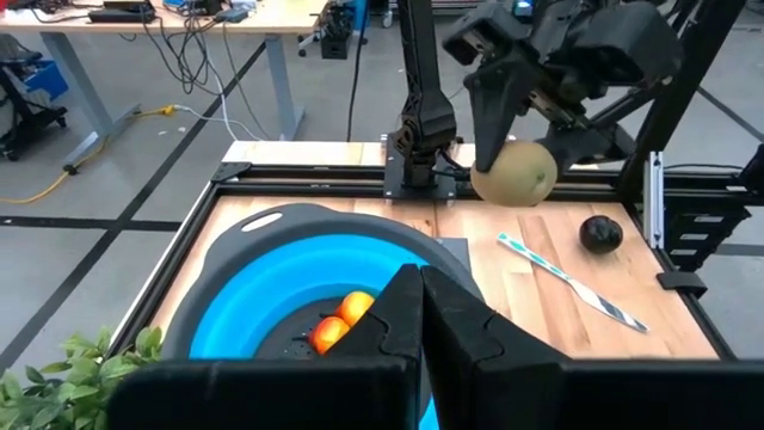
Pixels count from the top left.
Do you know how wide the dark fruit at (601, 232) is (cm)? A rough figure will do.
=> It's about 6 cm across.
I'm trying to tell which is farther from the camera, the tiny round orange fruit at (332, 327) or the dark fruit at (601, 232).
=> The dark fruit, it's more distant.
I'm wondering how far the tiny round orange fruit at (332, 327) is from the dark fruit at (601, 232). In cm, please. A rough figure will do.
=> The distance is about 45 cm.
